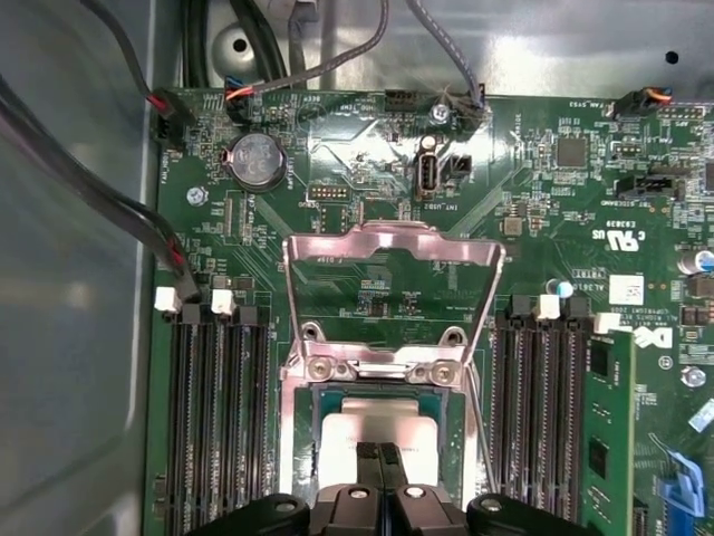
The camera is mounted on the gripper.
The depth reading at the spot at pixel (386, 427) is 162 mm.
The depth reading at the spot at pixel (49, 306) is 120 mm.
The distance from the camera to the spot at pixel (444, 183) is 172 mm.
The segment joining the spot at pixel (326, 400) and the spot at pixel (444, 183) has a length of 94 mm.
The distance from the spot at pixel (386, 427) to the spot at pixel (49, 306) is 115 mm.
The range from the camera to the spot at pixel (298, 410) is 170 mm.
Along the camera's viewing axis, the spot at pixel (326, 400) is 165 mm out.
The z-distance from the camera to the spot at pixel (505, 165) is 172 mm.
